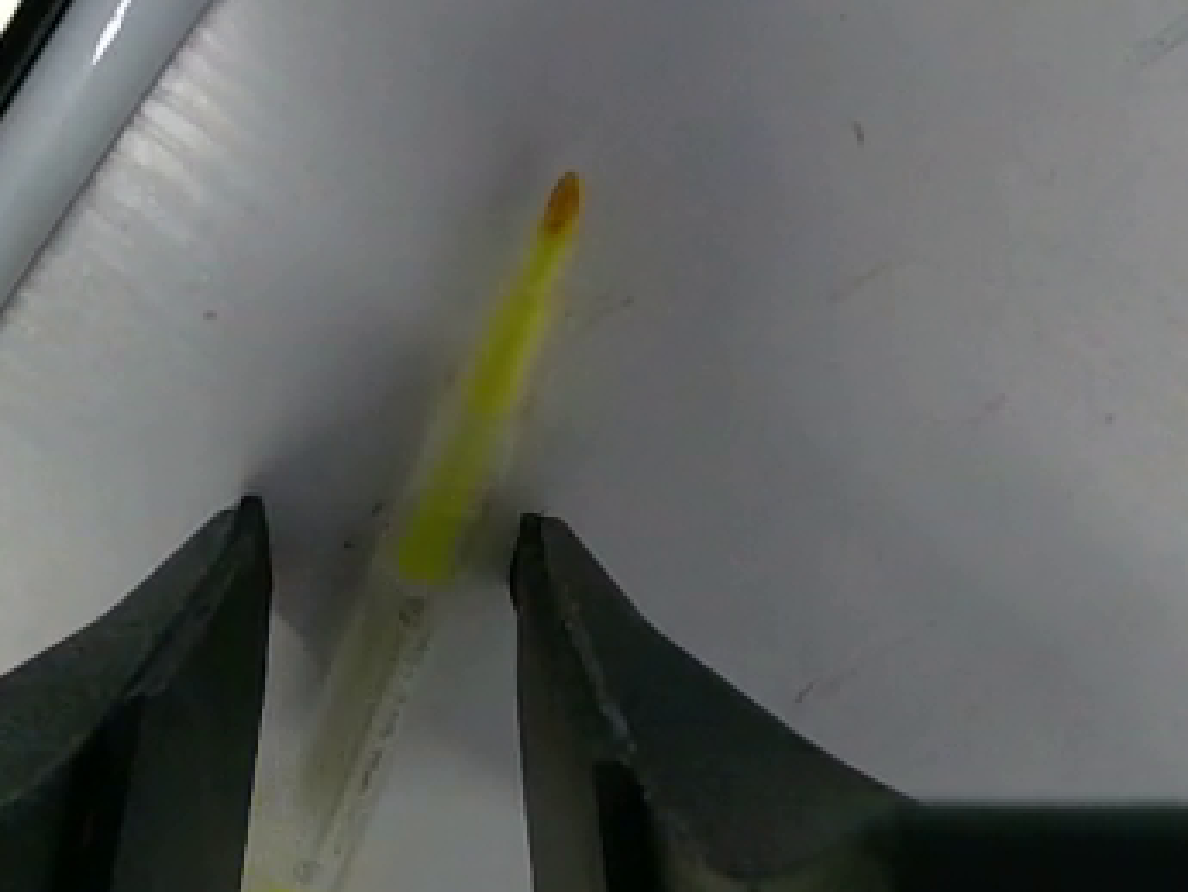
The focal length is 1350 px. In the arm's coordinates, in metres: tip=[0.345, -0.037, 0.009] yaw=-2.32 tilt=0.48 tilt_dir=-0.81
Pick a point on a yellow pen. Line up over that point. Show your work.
Yellow pen: at (304, 838)
Spot straight below the gripper: (396, 534)
Error right in the picture ~ -0.012 m
Error up in the picture ~ -0.046 m
Picture right, in the arm's axes = (cos(yaw), sin(yaw)) = (cos(-2.32), sin(-2.32)) = (-0.681, -0.732)
Picture up, in the arm's axes = (-sin(yaw), cos(yaw)) = (0.732, -0.681)
Move = error right * picture right + error up * picture up = -0.012 * (-0.681, -0.732) + (-0.046) * (0.732, -0.681) = (-0.026, 0.040) m
Goal = tip + move = (0.345, -0.037) + (-0.026, 0.040) = (0.319, 0.003) m
Distance to move = sqrt((-0.026)**2 + 0.040**2) = 0.048 m
Already lined up (within 0.02 m)? 0.048 >= 0.02, so no
